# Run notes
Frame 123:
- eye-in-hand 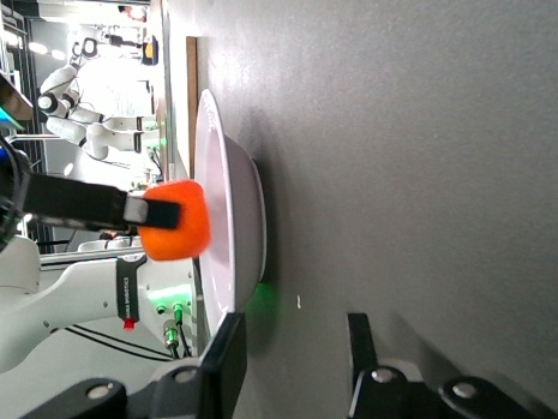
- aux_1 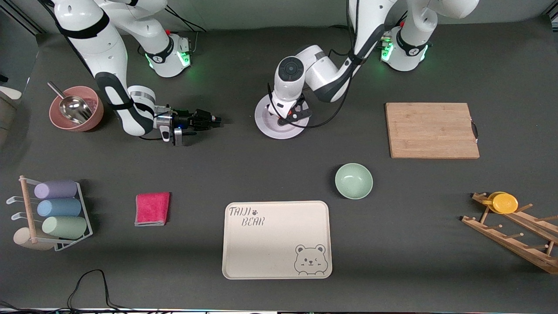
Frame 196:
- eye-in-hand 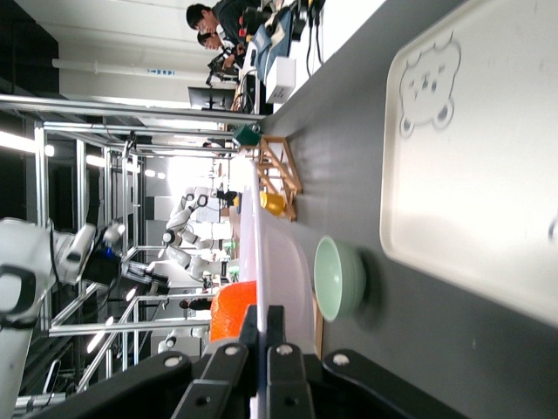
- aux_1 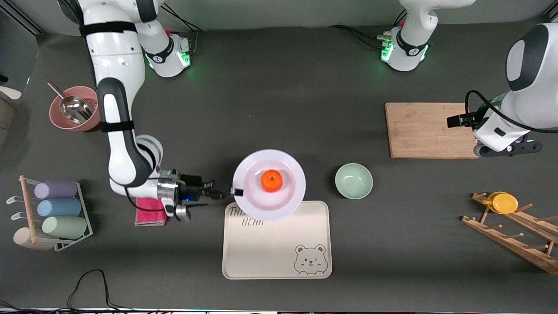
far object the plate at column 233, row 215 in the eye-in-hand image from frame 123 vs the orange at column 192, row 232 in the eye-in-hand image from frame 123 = orange
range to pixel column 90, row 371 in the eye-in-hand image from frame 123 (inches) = 39
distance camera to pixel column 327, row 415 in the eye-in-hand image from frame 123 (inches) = 10
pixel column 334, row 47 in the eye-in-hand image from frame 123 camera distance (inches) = 8
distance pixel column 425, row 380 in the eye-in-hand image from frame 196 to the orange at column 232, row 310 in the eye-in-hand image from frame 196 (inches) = 12
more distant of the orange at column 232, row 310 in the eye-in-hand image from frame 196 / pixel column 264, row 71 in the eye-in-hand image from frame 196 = pixel column 264, row 71 in the eye-in-hand image from frame 196
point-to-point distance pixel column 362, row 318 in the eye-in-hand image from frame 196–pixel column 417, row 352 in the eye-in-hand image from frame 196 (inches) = 6
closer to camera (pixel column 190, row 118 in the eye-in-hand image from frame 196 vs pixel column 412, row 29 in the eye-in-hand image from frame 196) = pixel column 412, row 29 in the eye-in-hand image from frame 196
